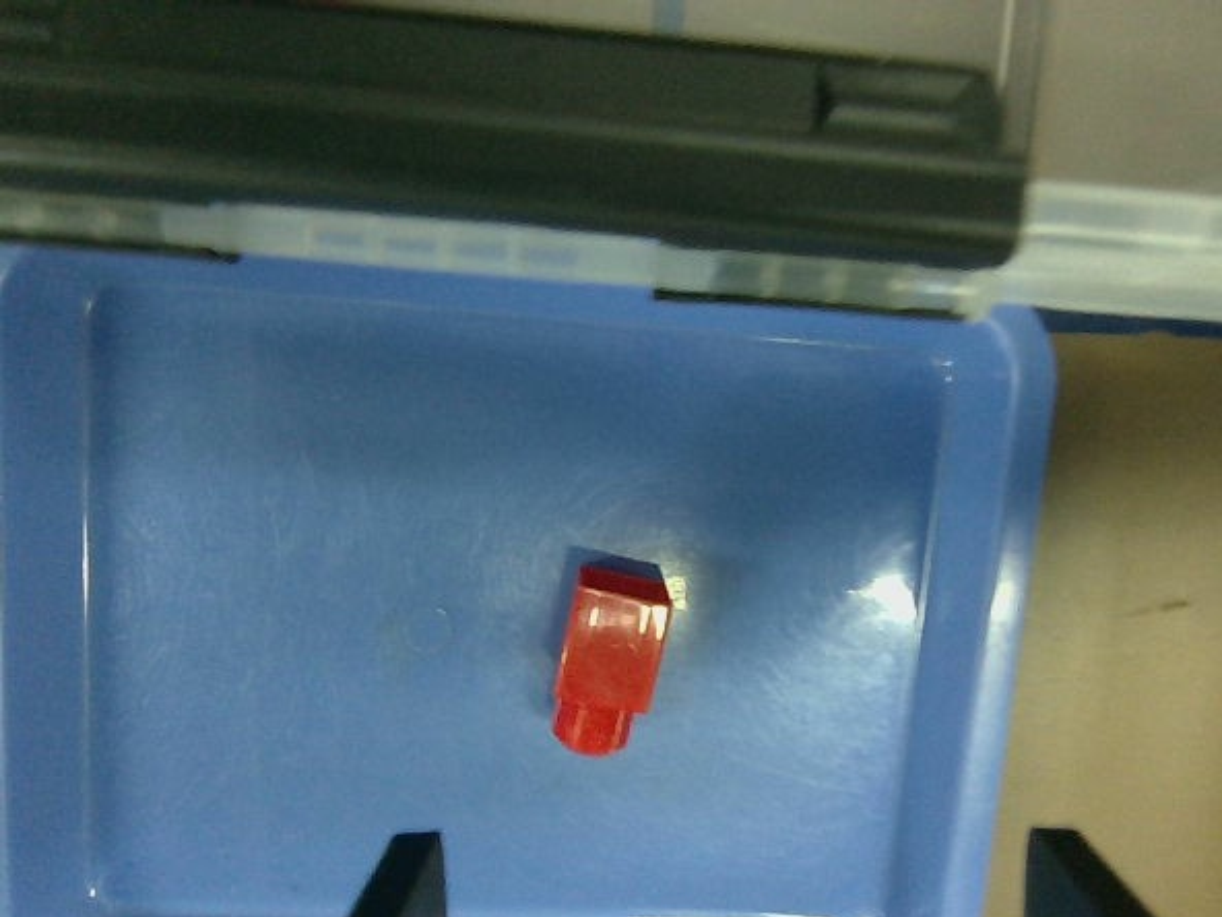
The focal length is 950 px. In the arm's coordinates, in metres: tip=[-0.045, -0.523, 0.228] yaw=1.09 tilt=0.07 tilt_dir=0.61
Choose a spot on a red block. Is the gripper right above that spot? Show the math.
Red block: at (622, 610)
Where the gripper would land: (670, 600)
Gap right in the image: about -0.017 m
Gap up in the image: about -0.002 m
Image right, in the arm's axes = (cos(yaw), sin(yaw)) = (cos(1.09), sin(1.09)) = (0.462, 0.887)
Image up, in the arm's axes = (-sin(yaw), cos(yaw)) = (-0.887, 0.462)
Move = gap right * image right + gap up * image up = -0.017 * (0.462, 0.887) + (-0.002) * (-0.887, 0.462) = (-0.006, -0.016) m
Target = tip + move = (-0.045, -0.523) + (-0.006, -0.016) = (-0.051, -0.539) m
Distance to move = sqrt((-0.006)^2 + (-0.016)^2) = 0.017 m
Lined up (within 0.02 m)? 0.017 < 0.02, so yes
